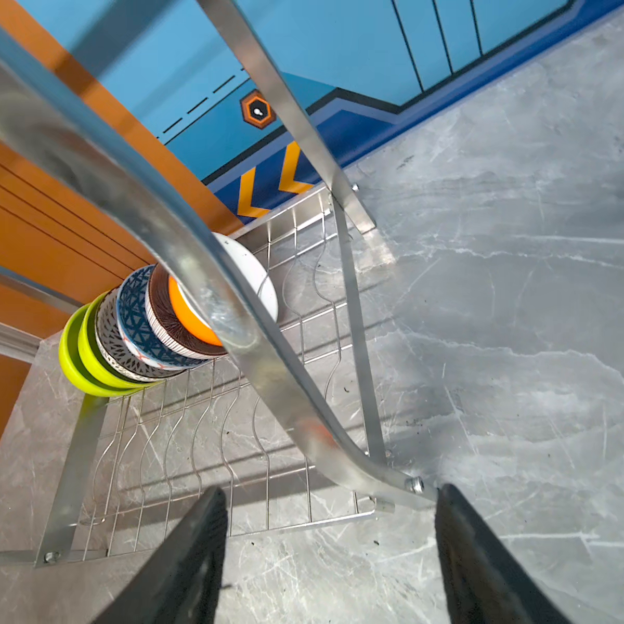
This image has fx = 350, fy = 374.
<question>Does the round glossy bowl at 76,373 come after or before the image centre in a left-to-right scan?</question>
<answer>before</answer>
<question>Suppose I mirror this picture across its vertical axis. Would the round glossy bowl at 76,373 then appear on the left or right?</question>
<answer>right</answer>
